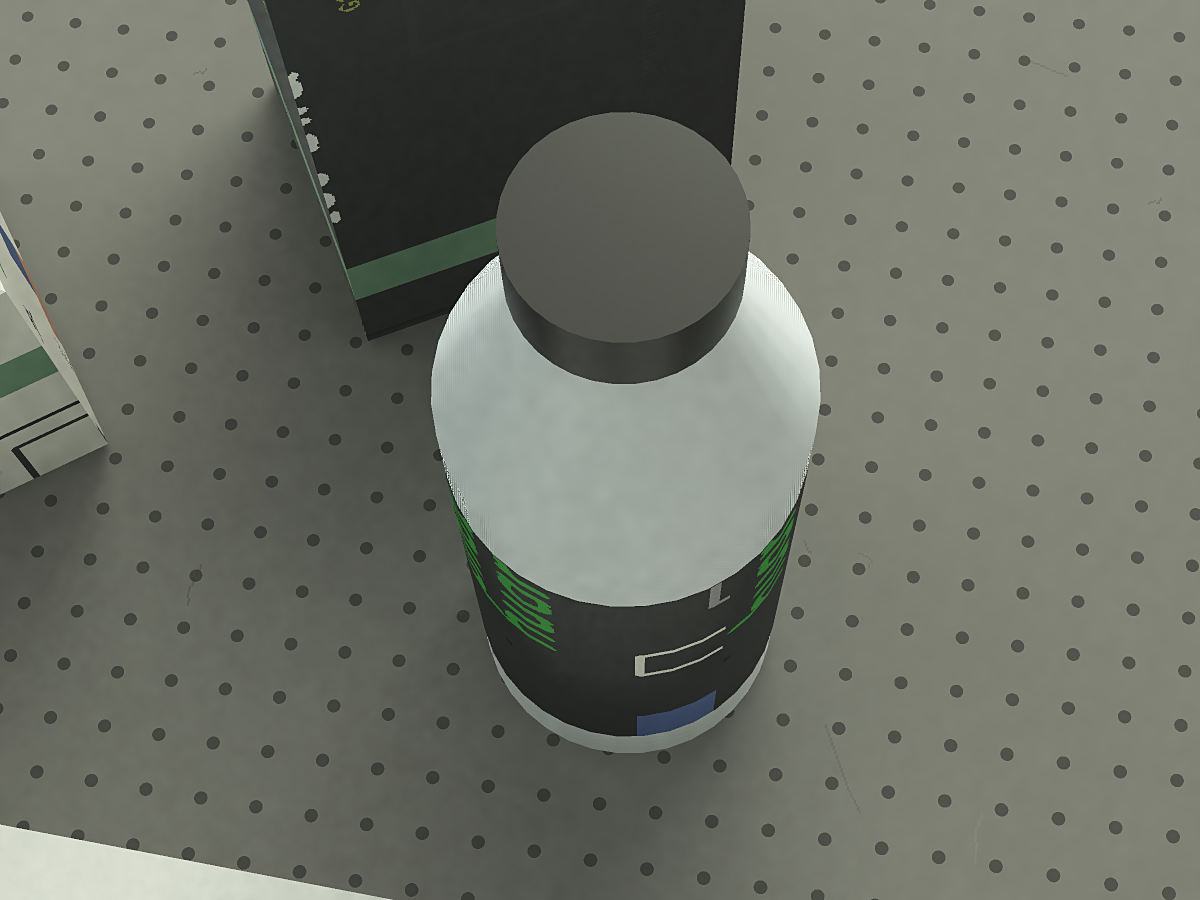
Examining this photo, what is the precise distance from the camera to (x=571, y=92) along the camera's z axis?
1.214ft

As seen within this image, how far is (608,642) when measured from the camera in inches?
12.91

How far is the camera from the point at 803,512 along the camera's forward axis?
16.51 inches

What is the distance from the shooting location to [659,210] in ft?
0.834

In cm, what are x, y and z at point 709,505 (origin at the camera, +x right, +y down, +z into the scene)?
(1.5, 0.7, 28.7)

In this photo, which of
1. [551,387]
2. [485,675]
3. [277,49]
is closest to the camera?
[551,387]

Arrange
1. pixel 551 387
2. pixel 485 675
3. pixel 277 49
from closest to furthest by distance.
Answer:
1. pixel 551 387
2. pixel 277 49
3. pixel 485 675

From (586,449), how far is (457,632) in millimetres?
143

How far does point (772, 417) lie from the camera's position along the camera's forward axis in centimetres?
28.7

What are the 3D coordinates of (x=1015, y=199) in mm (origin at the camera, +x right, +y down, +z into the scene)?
(85, -51, 442)

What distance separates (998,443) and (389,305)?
4.81 inches

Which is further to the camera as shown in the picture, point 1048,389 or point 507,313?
point 1048,389

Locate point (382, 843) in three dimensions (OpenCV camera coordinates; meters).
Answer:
(-0.040, 0.073, 0.399)

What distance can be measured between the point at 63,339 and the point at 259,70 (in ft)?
0.233

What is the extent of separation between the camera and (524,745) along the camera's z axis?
0.405 meters

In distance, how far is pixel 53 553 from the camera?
0.419 m

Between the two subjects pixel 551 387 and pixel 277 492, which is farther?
pixel 277 492

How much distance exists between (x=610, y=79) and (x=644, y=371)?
0.126m

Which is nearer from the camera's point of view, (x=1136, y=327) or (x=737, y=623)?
(x=737, y=623)

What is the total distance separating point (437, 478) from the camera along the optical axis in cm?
42.3

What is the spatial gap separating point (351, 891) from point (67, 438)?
4.04 inches

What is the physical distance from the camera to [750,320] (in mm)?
277

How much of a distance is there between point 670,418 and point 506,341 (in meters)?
0.023
